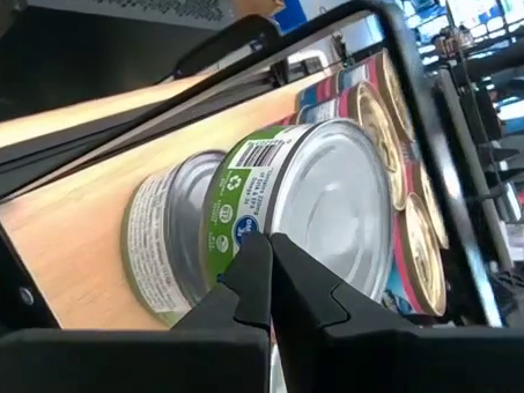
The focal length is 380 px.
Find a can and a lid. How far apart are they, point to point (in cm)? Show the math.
Can: pixel (160, 241), depth ≈ 15.1 cm
Lid: pixel (193, 175), depth ≈ 16.7 cm
Gap in the image plane ≈ 3.0 cm
Depth gap = 16.7 - 15.1 = 1.6 cm
Straight-line distance = √(gap in the image plane² + depth gap²) = √(3.0² + 1.6²) = 3.4 cm
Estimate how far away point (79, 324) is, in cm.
14.7
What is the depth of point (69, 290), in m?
0.147
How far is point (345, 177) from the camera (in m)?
0.140
